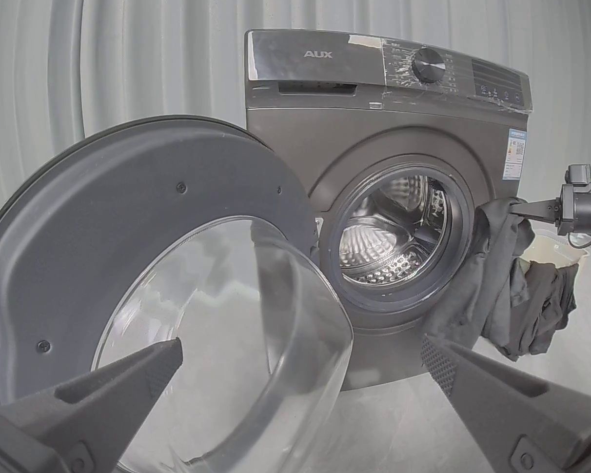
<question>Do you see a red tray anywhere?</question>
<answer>No.</answer>
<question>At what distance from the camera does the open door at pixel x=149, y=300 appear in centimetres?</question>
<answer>Roughly 16.3 centimeters.</answer>
